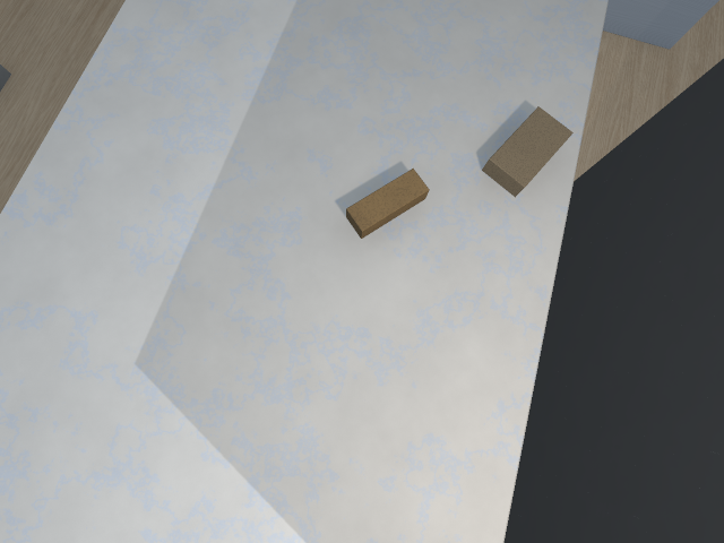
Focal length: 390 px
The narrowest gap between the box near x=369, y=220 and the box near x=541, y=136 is 3.0 in.
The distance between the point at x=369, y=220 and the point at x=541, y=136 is 8.6 in.
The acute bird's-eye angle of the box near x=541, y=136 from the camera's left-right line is 48 deg.
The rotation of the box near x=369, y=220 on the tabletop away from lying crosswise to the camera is 34 deg.
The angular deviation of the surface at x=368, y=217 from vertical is 89 deg.
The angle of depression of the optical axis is 76 deg.
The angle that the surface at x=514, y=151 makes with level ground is 0 deg.
